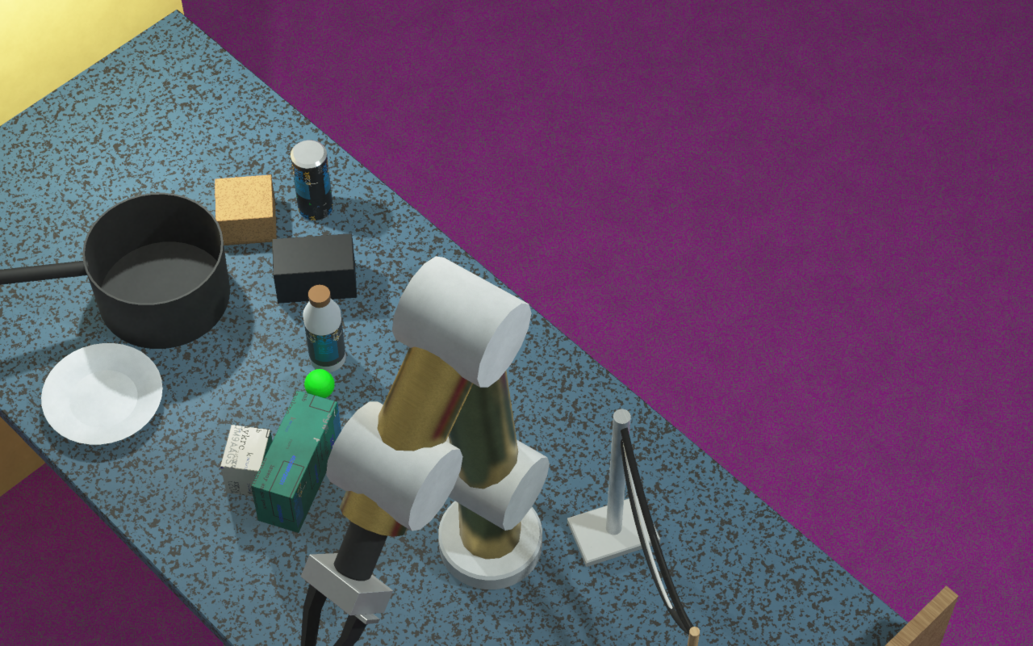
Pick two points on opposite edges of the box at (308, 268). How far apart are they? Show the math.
Real size ≈ 11.8 cm
Edge pixels: (272, 271), (355, 265)
Apparent size = √((355 - 272)² + (271 - 265)²) = 83 px
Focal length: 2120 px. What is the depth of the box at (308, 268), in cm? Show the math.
Depth = focal length · real size / apparent size = 2120 · 11.8 / 83 = 301.4 cm
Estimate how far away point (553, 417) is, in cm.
299.3
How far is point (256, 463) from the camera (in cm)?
286.6
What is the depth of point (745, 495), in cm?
292.1
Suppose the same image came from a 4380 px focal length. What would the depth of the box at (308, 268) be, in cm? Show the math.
Depth = focal length · real size / apparent size = 4380 · 11.8 / 83 = 622.7 cm
